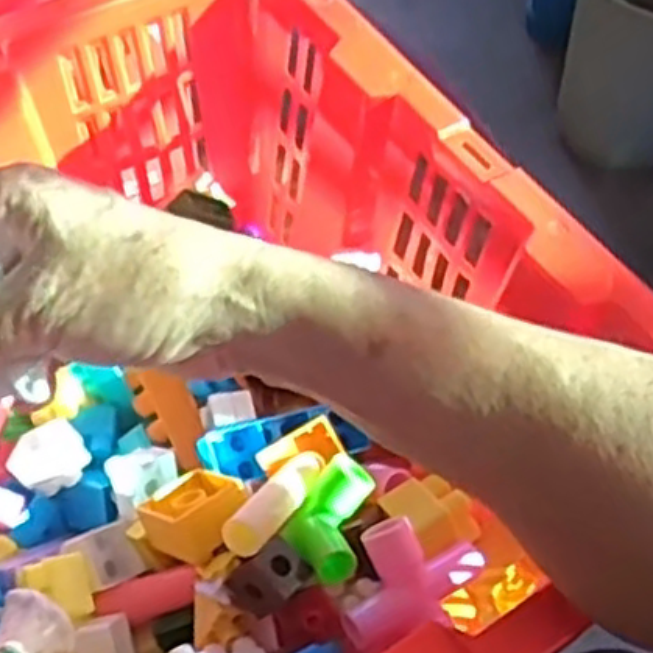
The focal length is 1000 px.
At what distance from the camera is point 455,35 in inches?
72.64

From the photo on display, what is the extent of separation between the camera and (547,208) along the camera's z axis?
1.331ft

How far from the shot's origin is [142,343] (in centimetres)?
29.6

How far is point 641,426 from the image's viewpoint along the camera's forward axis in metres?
0.273

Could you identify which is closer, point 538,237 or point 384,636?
point 384,636

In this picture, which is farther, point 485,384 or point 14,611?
point 14,611

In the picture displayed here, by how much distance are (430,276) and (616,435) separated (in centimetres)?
21.1

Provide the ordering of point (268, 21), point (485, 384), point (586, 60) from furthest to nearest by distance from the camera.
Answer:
1. point (586, 60)
2. point (268, 21)
3. point (485, 384)

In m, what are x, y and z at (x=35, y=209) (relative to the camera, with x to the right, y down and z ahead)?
(-0.086, -0.034, 0.302)

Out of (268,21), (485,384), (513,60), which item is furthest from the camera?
(513,60)

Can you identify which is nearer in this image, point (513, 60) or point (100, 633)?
point (100, 633)

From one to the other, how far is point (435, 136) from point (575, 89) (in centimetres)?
128.9

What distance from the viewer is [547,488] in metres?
0.284

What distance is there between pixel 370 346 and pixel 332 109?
0.695 ft

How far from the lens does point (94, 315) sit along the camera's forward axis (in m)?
0.293

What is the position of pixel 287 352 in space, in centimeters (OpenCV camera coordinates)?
(-1.2, 0.8, 30.1)

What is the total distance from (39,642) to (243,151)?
31.4cm

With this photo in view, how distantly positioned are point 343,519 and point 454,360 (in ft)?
0.374

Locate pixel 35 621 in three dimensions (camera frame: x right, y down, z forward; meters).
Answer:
(-0.104, 0.105, 0.352)

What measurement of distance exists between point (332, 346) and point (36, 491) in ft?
0.652

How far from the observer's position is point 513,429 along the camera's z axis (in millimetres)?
284

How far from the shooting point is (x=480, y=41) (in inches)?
73.02

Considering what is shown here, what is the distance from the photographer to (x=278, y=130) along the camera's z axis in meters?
0.548
